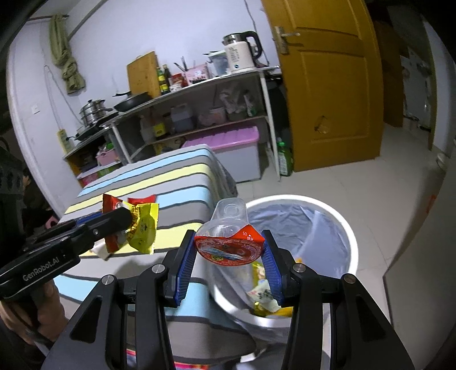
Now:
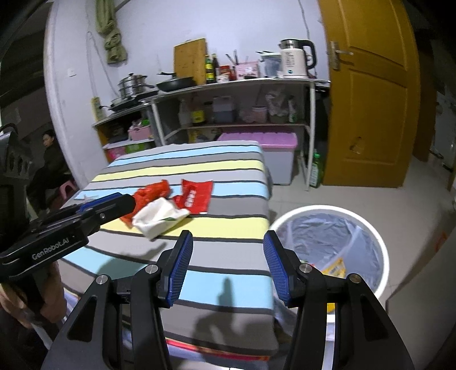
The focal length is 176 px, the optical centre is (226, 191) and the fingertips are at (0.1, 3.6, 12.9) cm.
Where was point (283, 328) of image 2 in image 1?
[249, 332]
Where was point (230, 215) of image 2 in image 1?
[168, 225]
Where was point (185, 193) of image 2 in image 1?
[133, 211]
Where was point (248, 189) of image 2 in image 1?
[188, 196]
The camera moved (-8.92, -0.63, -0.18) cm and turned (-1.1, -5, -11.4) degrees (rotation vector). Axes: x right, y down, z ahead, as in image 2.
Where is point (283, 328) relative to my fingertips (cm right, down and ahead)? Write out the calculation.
Same point in image 1: (249, 332)
Lens distortion: too large to triangulate
Depth by eye ≈ 22.4 cm
Right of the camera ≈ 9.9 cm
Down from the camera ≈ 24.0 cm
Offset = (right, down, depth) - fingertips = (9.9, 24.0, 22.4) - (0.1, 3.6, 12.9) = (9.8, 20.4, 9.5) cm
Between the fingers? no
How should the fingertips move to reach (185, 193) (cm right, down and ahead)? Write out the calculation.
Same point in image 1: (133, 211)
Lens distortion: too large to triangulate
Depth by eye ≈ 33.6 cm
Right of the camera ≈ -8.1 cm
Down from the camera ≈ 0.5 cm
Offset = (right, down, depth) - fingertips = (-8.1, 0.5, 33.6) - (0.1, 3.6, 12.9) = (-8.2, -3.1, 20.7) cm
Between the fingers? no
